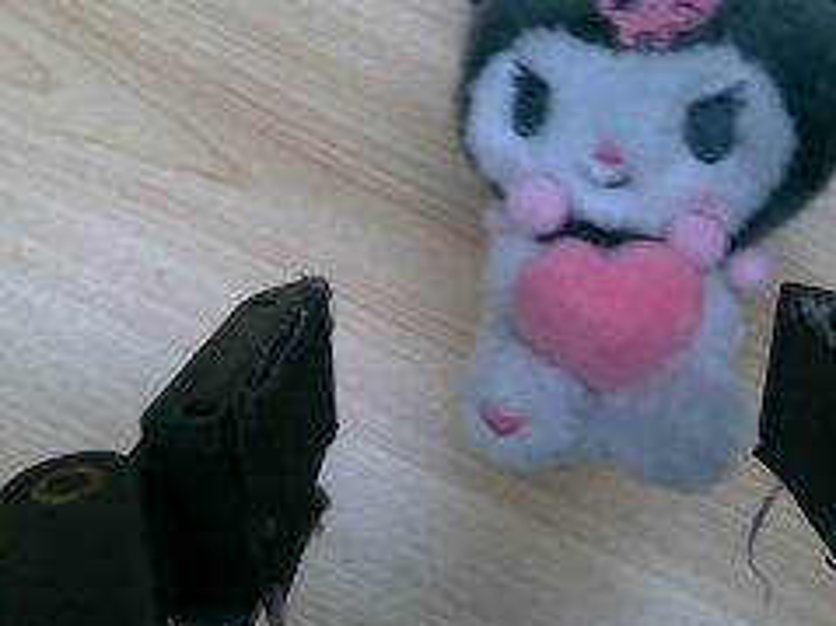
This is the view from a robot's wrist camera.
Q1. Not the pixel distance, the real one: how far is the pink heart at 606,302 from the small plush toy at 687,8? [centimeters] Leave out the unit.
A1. 4.9

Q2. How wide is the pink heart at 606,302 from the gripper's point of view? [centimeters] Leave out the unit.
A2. 2.6

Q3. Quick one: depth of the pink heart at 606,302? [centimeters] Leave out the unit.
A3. 11.9

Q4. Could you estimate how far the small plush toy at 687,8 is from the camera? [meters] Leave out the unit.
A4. 0.122

